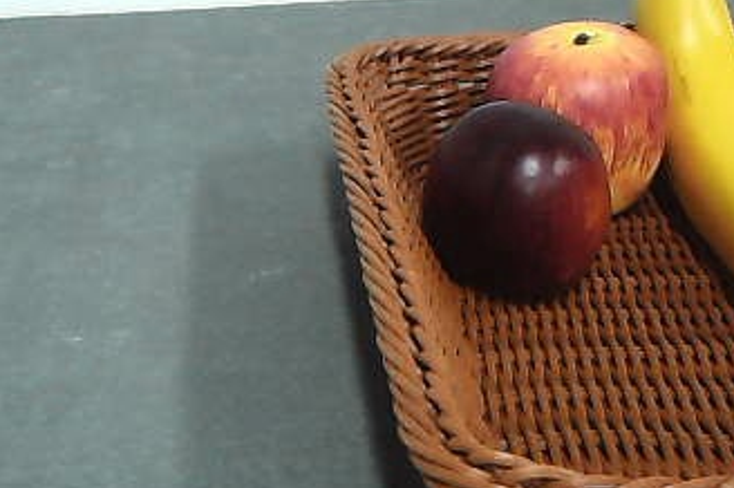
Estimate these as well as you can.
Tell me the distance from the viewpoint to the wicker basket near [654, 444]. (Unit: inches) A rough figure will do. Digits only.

12

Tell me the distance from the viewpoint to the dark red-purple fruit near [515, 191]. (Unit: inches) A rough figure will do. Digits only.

13

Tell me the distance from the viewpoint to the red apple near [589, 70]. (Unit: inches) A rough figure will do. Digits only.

14

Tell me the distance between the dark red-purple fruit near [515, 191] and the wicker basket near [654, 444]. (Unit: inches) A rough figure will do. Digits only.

4

